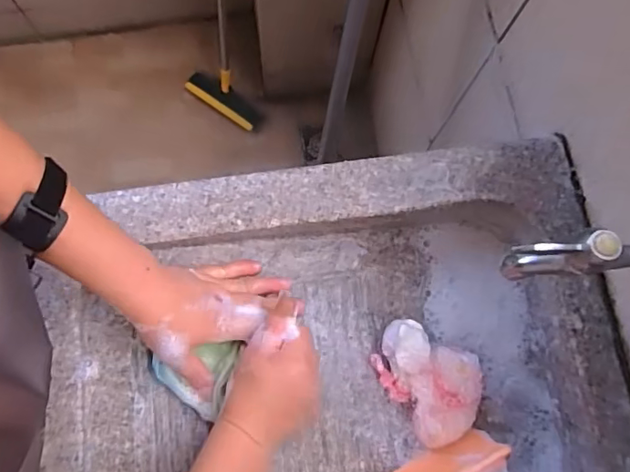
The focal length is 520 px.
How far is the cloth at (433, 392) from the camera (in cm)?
52.5
